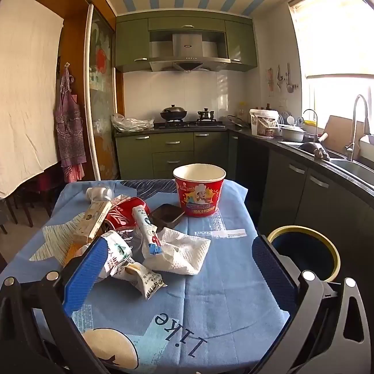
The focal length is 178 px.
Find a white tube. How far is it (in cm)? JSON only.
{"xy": [146, 227], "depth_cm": 33.1}
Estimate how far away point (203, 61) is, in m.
1.638
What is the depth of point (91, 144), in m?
1.297
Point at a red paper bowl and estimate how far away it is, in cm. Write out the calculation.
Pixel: (198, 189)
Opposite edges: (177, 190), (221, 190)
Apparent size = 221 - 177 = 44 px
True size: about 10.8 cm
Distance from the camera = focal length * true size / apparent size = 178 * 10.8 / 44 = 43.7 cm
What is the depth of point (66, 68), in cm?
103.2
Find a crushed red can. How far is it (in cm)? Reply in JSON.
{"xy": [124, 214], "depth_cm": 39.4}
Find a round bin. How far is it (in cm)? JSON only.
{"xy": [304, 252], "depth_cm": 42.8}
